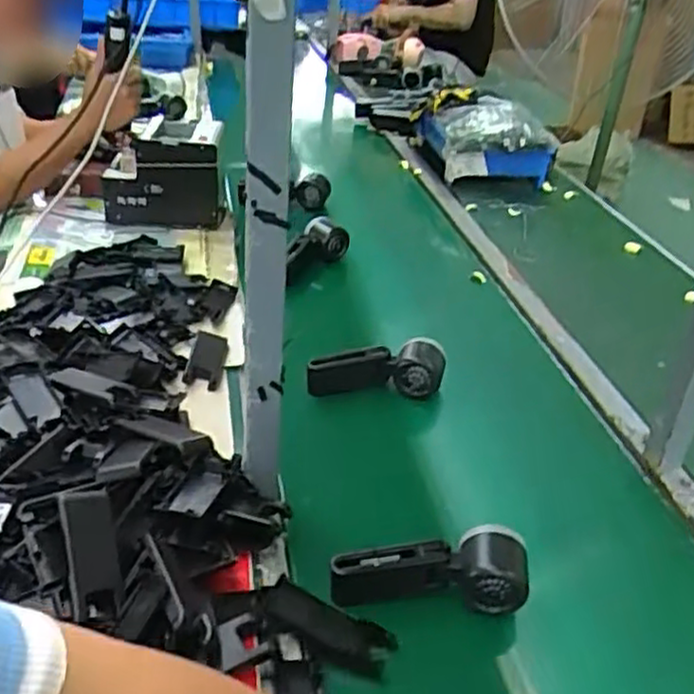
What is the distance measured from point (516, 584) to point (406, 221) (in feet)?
3.276

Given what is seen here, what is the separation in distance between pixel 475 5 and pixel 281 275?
78.29 inches

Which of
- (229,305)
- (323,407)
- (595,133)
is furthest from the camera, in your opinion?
(595,133)

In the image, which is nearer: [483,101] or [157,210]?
[157,210]

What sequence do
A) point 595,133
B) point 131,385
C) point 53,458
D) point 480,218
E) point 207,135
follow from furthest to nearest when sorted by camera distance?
point 595,133, point 480,218, point 207,135, point 131,385, point 53,458

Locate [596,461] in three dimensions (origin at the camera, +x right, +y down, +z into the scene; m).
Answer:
(0.356, 0.163, 1.053)

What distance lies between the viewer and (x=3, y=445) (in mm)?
673

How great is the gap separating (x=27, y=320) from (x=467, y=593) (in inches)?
23.88

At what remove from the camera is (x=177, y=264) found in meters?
1.059

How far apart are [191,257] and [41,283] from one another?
0.225m

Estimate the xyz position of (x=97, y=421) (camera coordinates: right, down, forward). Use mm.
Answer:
(-240, 71, 710)

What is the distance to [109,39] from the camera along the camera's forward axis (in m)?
1.150

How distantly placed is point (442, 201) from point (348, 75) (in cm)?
81.7

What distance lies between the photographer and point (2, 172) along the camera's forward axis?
1214mm

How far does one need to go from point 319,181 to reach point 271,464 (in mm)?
736

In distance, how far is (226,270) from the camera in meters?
1.073

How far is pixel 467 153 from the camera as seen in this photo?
4.487ft

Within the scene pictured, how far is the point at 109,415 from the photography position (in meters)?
0.720

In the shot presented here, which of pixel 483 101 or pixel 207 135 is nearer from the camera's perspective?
pixel 207 135

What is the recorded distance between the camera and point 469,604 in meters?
0.618

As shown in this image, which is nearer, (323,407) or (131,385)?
(131,385)

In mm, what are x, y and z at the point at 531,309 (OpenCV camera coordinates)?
(258, -52, 1033)

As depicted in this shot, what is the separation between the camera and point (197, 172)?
1.120 m
